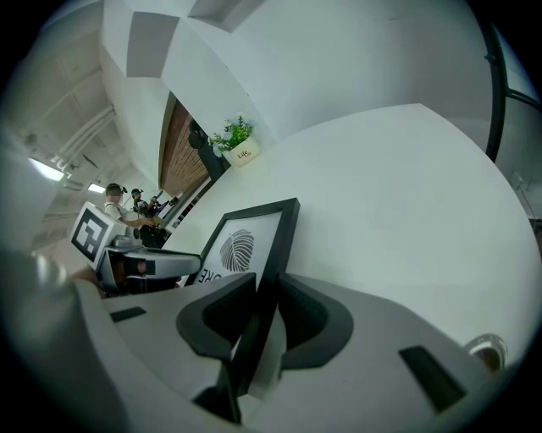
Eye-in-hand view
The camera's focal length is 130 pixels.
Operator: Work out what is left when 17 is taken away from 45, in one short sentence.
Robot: Taking 17 away from 45 leaves 28.
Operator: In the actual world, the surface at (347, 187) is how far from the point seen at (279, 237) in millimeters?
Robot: ~100 mm
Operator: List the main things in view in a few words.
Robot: Gripper, framed picture, white table, potted plant, square marker, person.
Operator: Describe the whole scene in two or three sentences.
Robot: A gripper with dark fingertips reaches over a white table toward a black-framed picture. A small green plant in a pale pot stands toward the far end of the table. In the background on the left, a person in a cap stands near some dark equipment in a room with ceiling lights.
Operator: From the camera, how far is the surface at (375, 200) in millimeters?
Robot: ~107 mm
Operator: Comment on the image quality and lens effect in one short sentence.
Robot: The view has strong fisheye distortion with dark corners, and it looks somewhat soft.
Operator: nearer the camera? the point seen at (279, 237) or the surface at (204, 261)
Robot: The point seen at (279, 237)
